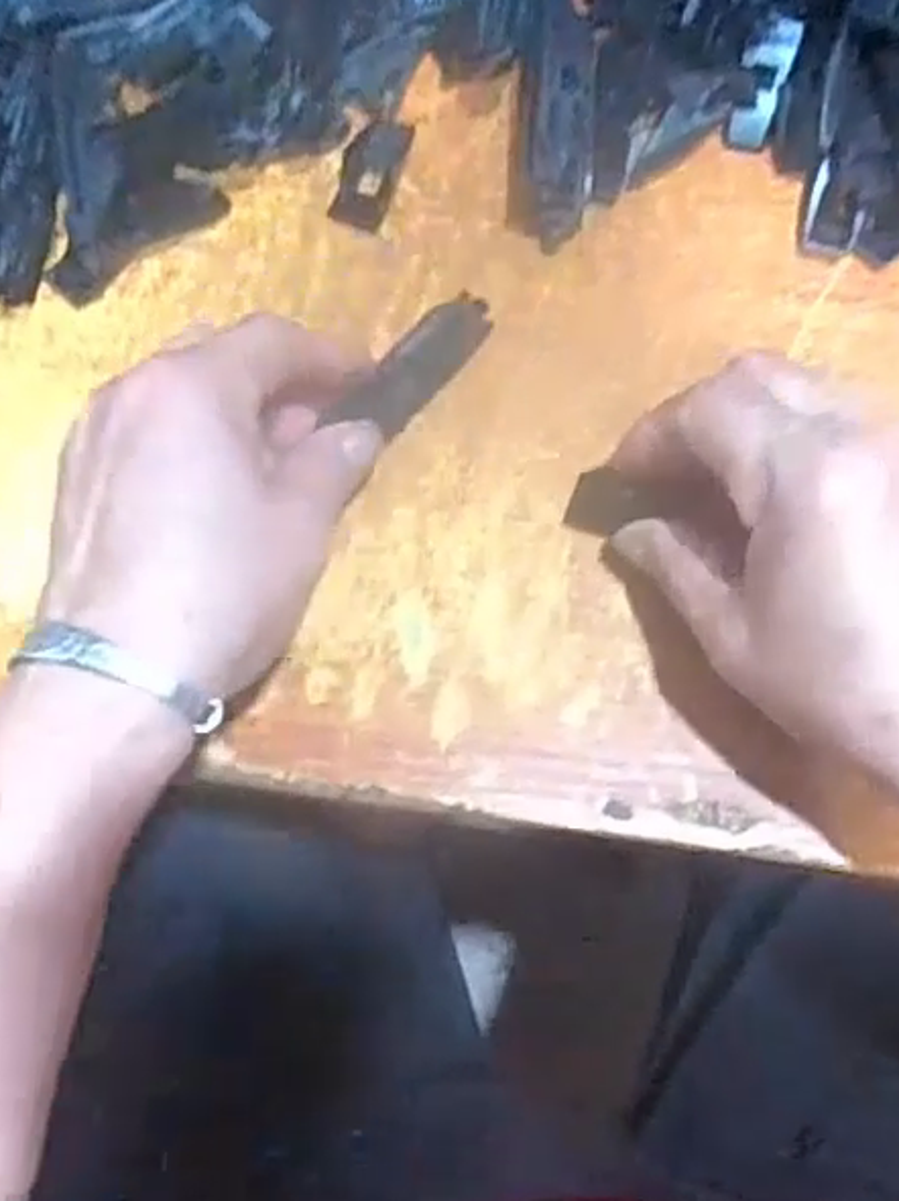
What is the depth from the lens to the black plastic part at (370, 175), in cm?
42.1
